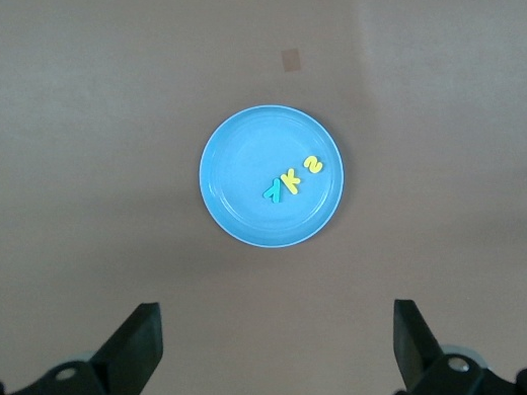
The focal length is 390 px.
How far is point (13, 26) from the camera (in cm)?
54.8
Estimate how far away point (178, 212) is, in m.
0.569
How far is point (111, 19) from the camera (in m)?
0.544
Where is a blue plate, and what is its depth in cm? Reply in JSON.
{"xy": [240, 201], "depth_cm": 55.8}
